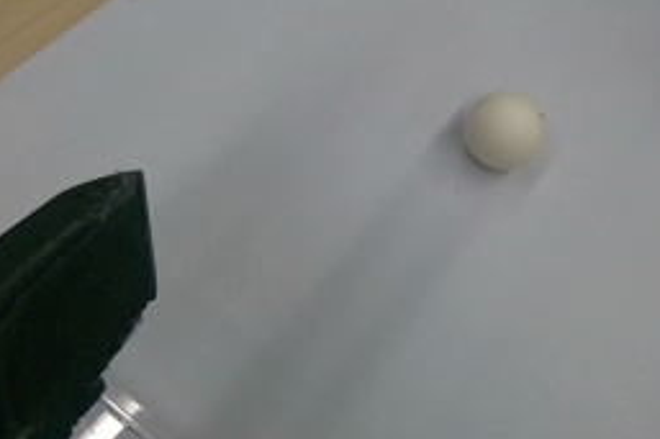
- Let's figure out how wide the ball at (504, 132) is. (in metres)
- approximately 0.038 m
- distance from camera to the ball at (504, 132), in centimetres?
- approximately 27.3 cm
